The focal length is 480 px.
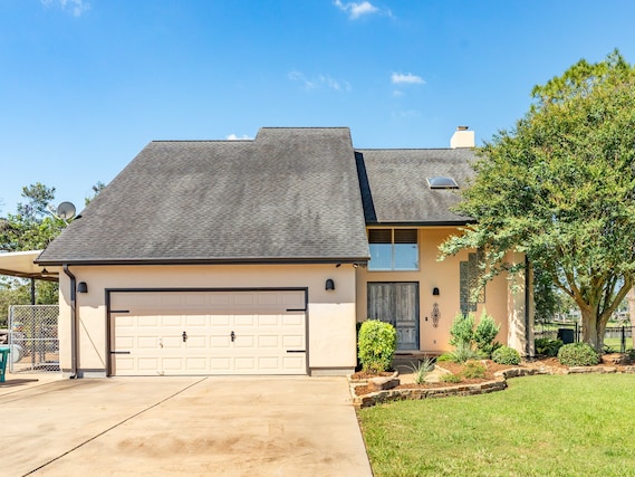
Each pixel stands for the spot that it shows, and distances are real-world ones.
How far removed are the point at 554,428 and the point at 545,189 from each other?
22.2ft

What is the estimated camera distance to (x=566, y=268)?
1142 centimetres

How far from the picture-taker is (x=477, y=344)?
12.1 metres

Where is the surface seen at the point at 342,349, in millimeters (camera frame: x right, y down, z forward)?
(566, 2555, 11045)

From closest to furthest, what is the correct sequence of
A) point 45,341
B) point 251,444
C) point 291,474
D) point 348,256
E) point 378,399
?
point 291,474 < point 251,444 < point 378,399 < point 348,256 < point 45,341

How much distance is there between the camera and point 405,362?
12550 millimetres

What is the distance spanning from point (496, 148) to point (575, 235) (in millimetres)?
3088

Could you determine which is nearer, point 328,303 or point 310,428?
point 310,428

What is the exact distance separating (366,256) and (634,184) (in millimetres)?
6232

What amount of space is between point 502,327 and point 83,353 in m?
11.3

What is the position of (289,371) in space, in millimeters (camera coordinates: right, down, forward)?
(-661, 3135, 11236)

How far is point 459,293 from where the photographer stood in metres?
14.2

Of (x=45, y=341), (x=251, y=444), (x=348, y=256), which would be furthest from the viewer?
(x=45, y=341)

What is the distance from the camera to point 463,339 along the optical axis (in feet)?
39.7

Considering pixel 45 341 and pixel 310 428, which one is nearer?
pixel 310 428

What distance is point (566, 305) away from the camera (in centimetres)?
2316

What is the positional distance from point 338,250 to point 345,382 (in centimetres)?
291

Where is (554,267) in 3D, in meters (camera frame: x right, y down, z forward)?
(6.03, 0.74, 12.33)

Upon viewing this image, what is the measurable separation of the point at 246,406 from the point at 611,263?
8.86 m

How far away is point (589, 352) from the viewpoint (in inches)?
453

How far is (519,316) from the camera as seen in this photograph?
42.7 ft

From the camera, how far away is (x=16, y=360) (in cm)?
1271

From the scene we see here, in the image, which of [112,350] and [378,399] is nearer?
[378,399]
